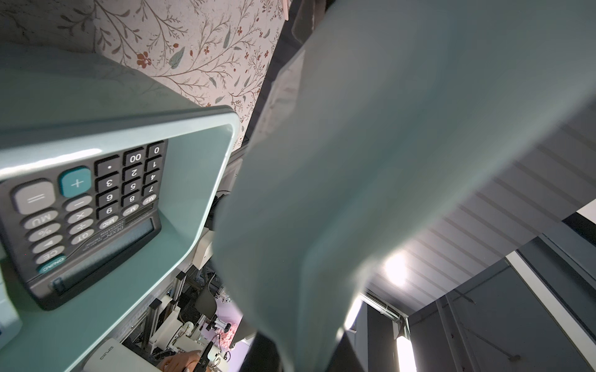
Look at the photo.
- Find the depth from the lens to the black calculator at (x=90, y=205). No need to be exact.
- 18 centimetres.
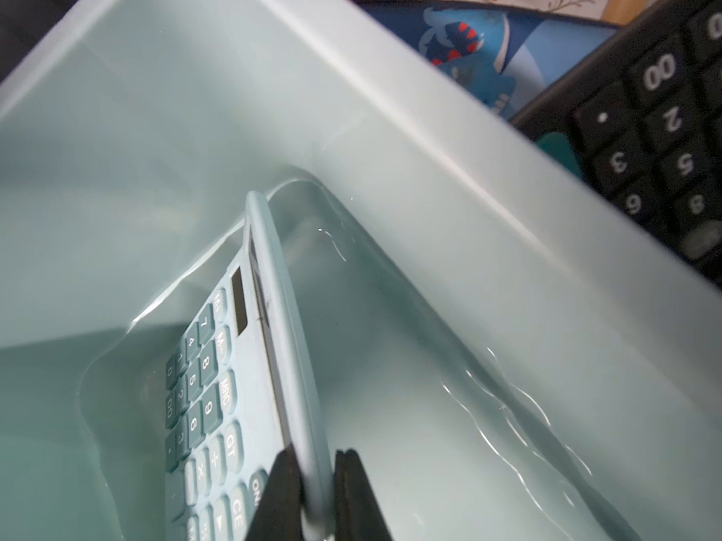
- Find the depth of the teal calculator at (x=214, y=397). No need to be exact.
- 15 centimetres.
